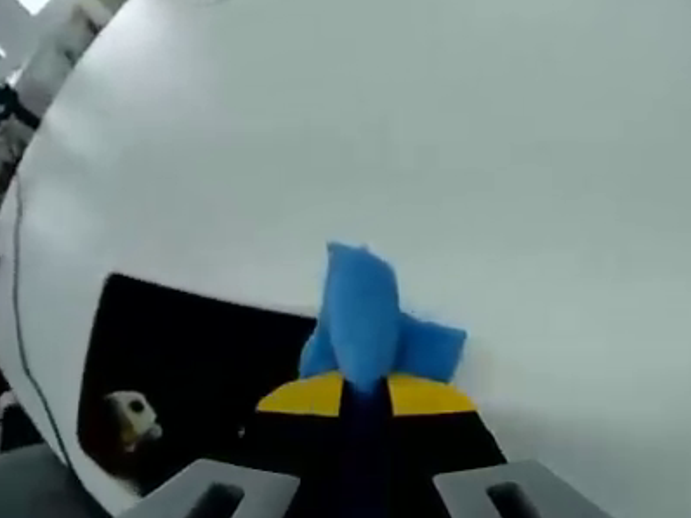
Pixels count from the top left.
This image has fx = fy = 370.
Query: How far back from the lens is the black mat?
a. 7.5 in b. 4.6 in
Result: a.
